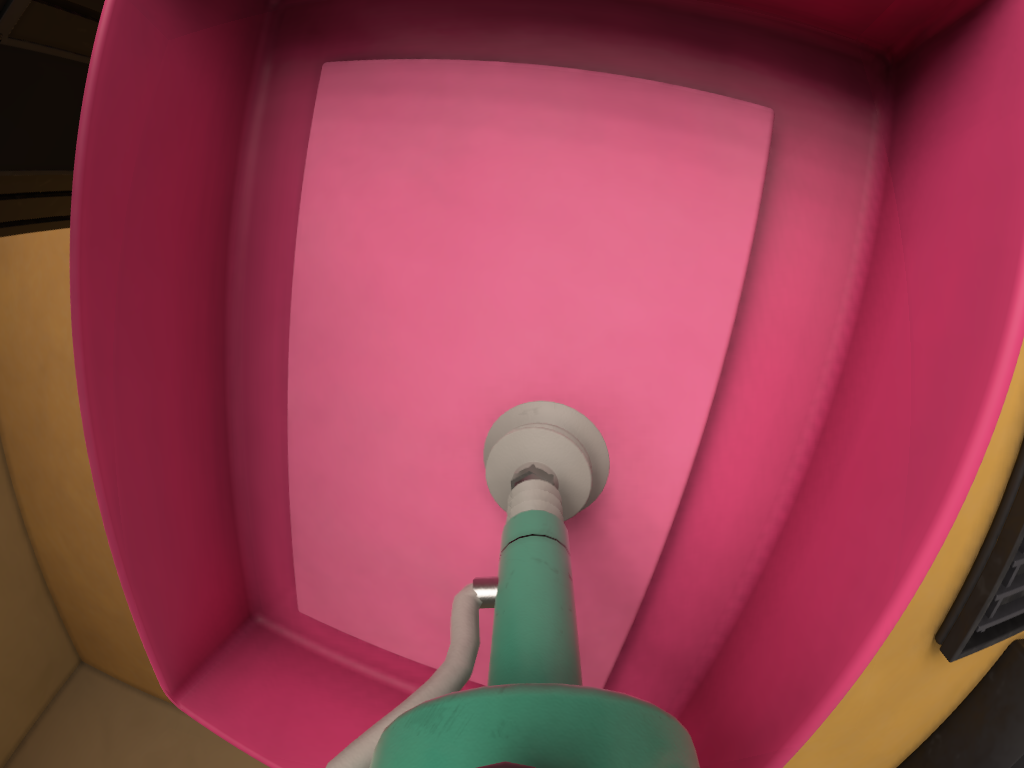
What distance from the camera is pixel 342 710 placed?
0.22 m

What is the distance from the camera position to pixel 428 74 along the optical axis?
0.15 metres

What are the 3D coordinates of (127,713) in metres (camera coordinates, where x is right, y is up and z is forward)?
(-1.778, -1.524, 1.517)

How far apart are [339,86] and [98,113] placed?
0.09 m

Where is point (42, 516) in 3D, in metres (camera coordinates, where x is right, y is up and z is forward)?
(-1.865, -0.526, 1.358)

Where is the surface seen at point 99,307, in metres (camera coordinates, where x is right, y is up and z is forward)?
(-0.144, 0.027, 0.135)

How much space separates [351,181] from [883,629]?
0.21 metres

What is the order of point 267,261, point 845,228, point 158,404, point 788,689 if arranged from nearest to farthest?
point 788,689
point 845,228
point 158,404
point 267,261

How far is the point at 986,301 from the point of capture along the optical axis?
2.85 inches

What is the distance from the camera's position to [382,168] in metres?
0.16

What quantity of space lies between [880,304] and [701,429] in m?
0.07

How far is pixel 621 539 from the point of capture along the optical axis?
0.18m

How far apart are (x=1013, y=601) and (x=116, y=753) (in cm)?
288.9

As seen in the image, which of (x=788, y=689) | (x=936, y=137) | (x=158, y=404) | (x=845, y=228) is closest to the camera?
(x=936, y=137)

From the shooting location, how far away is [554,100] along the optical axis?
0.465 ft

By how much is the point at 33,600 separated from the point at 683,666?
262.2 cm

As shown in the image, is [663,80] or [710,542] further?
[710,542]

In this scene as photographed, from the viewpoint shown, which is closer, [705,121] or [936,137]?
[936,137]

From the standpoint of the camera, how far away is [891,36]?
0.335 ft

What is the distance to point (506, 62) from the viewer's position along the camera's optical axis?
0.14 m

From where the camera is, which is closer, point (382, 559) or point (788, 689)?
point (788, 689)

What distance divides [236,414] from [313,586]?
0.09m

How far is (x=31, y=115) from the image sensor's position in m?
0.24
